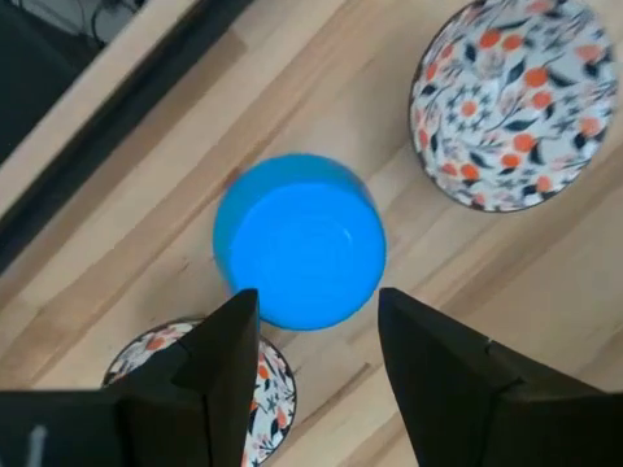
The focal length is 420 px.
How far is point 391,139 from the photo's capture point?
285mm

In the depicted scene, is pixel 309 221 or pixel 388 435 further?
pixel 388 435

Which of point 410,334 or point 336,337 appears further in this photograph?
point 336,337

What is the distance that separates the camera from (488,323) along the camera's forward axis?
0.340m

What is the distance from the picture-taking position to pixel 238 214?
0.244 m

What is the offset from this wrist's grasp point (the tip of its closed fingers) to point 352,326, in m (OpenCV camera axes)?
(0.027, 0.050, 0.208)

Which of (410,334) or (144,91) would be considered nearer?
(410,334)

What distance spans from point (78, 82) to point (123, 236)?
9.7 cm

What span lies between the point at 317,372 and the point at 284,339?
0.131 feet

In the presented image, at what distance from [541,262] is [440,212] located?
0.317 ft

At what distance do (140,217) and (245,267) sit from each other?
0.273ft

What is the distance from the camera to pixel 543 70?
0.261m

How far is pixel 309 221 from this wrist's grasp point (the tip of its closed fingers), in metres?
0.135

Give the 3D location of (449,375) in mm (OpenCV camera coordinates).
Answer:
(23, 24, 72)

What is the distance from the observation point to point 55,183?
0.236 meters

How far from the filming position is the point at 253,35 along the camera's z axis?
251 mm

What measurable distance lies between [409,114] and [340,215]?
78 mm

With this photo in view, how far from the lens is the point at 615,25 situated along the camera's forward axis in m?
0.294

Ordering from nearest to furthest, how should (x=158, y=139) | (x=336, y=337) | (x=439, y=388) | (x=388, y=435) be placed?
(x=439, y=388) → (x=158, y=139) → (x=336, y=337) → (x=388, y=435)

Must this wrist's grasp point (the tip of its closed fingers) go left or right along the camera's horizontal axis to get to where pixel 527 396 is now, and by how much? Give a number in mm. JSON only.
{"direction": "right", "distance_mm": 26}

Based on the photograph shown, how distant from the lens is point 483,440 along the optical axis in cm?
6.3

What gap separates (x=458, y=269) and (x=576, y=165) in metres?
0.104

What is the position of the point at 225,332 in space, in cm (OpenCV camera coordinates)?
(-1.6, 1.8, 7.7)

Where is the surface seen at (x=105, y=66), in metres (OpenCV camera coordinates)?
(-0.120, -0.097, 0.237)

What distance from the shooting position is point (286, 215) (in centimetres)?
23.8

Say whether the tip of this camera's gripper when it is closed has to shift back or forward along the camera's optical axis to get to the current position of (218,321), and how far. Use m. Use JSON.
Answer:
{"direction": "back", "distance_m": 0.027}

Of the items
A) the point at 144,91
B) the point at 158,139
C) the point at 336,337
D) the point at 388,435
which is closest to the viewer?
the point at 144,91
